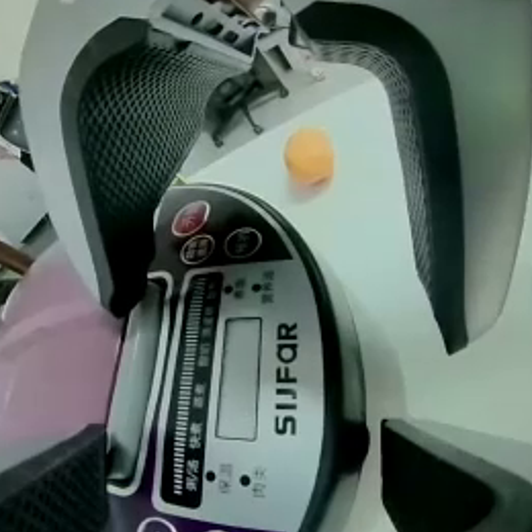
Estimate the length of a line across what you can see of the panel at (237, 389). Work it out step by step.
Actual span ≈ 3.9 cm
Edges: (235, 438), (241, 317)
Apparent span = √((241 - 235)² + (438 - 317)²) = 121 px
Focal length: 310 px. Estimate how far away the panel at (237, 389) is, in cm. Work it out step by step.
Distance from the camera = focal length × actual span / apparent span = 310 × 3.9 / 121 = 10.0 cm
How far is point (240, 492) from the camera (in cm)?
7.9
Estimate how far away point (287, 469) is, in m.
0.079
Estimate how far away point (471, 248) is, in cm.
7.4
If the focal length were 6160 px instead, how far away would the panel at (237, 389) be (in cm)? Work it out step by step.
Distance from the camera = focal length × actual span / apparent span = 6160 × 3.9 / 121 = 198.5 cm
